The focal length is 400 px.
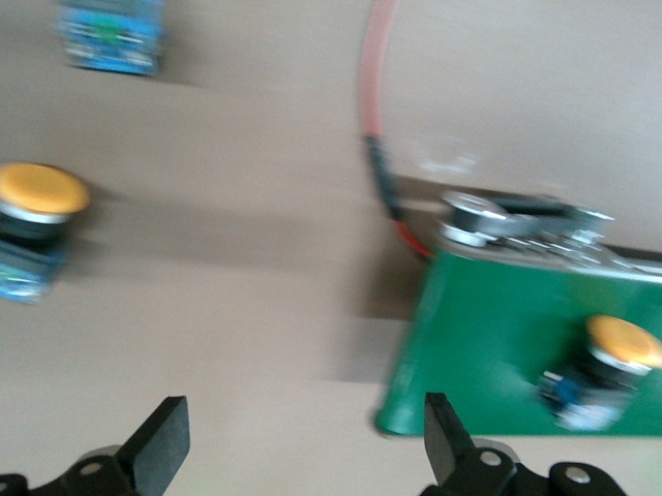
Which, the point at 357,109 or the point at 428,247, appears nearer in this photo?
the point at 357,109

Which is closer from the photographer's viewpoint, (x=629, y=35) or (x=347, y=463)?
(x=629, y=35)

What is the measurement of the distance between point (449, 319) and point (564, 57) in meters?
0.175

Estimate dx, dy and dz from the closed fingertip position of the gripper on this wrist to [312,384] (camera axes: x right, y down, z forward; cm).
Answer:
(-0.8, 5.3, 18.5)

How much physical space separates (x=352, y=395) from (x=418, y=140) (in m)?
0.232

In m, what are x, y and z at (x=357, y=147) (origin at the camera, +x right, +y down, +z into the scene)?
(0.014, -0.066, 0.251)

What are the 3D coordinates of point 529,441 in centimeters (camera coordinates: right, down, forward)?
(21.9, 21.3, 44.7)

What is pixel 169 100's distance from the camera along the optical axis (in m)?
0.222

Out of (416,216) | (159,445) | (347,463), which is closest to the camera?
(159,445)

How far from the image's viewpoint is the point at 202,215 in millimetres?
258

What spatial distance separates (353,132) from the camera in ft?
0.808

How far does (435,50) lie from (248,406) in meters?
0.310

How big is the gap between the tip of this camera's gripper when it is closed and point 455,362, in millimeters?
131

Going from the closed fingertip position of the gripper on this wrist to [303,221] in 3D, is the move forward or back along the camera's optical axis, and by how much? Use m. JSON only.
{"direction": "forward", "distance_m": 0.107}

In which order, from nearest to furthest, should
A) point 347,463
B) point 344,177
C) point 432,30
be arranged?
point 432,30, point 344,177, point 347,463

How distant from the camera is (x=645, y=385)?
29.9cm

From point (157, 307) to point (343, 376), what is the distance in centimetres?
16.4

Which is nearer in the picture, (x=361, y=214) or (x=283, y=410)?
(x=361, y=214)

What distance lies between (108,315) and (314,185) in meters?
0.175

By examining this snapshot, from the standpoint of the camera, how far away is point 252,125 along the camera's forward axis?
23.6 centimetres

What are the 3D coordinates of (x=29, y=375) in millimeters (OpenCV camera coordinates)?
(-230, 93, 300)

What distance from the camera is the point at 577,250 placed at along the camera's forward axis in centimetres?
25.5

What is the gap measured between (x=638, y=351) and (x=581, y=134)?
0.146m

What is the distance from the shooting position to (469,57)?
23.5 centimetres

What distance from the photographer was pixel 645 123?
273 mm

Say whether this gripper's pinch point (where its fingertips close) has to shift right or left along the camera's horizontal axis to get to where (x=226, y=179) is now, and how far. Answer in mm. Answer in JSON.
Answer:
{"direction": "left", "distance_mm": 57}

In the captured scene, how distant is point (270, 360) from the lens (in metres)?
0.328
